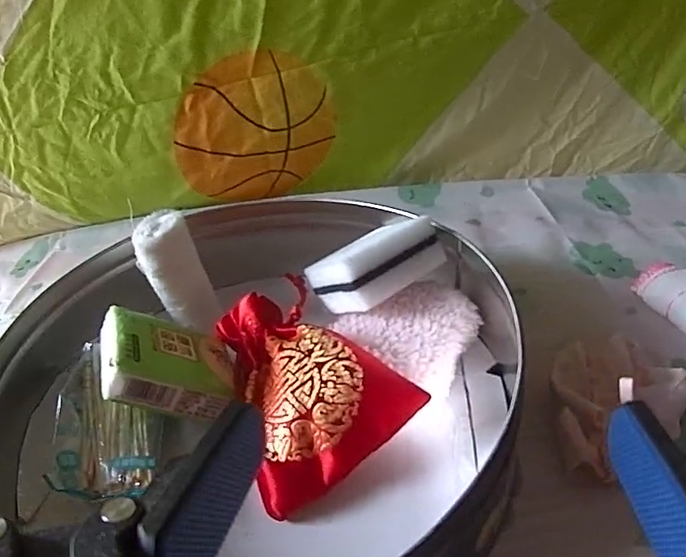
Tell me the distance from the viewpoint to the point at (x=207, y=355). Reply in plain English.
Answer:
Close to 24.4 cm.
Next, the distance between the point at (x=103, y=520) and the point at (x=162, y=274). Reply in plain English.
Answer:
Close to 20.5 cm.
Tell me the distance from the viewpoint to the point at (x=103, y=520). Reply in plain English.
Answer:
About 7.3 cm from the camera.
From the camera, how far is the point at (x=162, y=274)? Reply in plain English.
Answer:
I'd say 26.5 cm.
